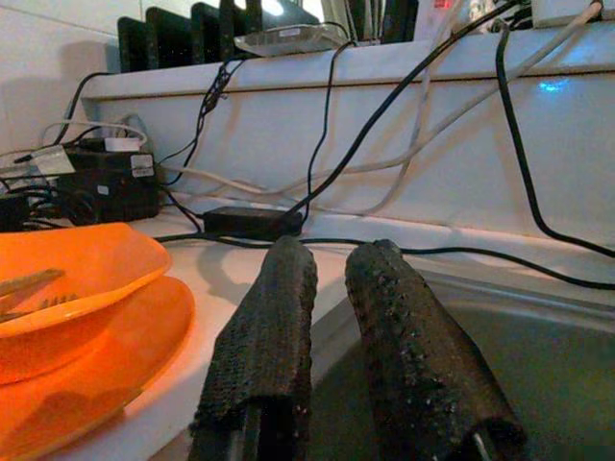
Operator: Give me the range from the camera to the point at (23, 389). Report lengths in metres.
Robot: It's about 0.218m away.
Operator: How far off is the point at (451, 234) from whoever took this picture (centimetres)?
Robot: I'd estimate 44.1cm.
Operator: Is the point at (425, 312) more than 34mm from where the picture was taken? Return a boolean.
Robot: True
